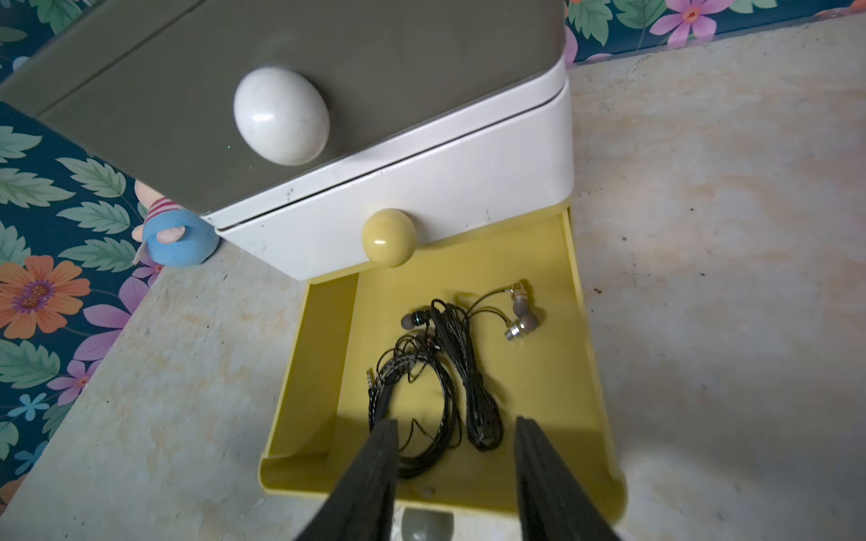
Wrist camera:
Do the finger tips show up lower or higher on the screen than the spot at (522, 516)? higher
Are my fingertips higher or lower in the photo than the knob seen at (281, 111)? lower
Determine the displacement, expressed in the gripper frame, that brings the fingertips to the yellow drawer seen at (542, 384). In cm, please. right: 6.1, down: 6.7, forward: 8.3
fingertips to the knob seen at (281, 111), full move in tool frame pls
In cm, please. left: 5.4, up: 8.5, forward: 4.4
